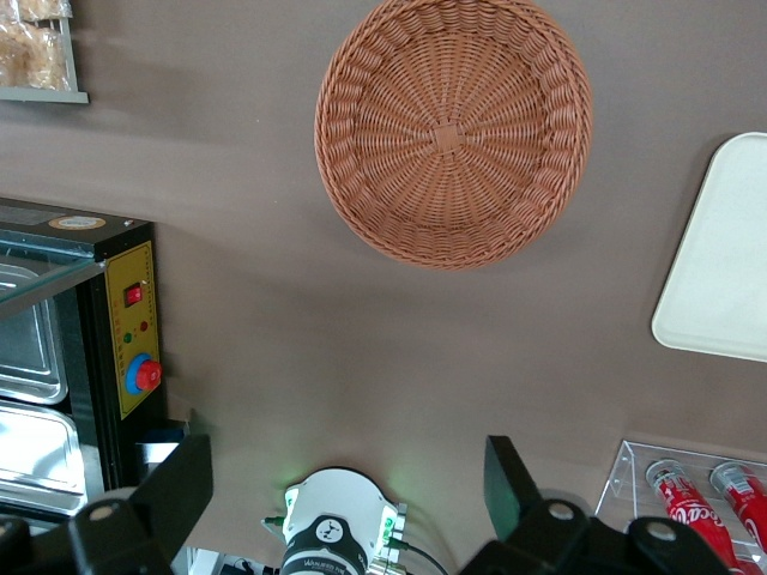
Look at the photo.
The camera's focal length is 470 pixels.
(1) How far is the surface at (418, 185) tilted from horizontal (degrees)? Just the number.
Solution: 2
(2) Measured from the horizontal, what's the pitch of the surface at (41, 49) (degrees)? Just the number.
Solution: 19
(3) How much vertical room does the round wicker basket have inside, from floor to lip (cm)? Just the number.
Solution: 5
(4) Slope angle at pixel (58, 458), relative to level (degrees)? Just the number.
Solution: 2
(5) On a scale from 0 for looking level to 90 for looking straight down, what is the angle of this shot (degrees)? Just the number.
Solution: 68
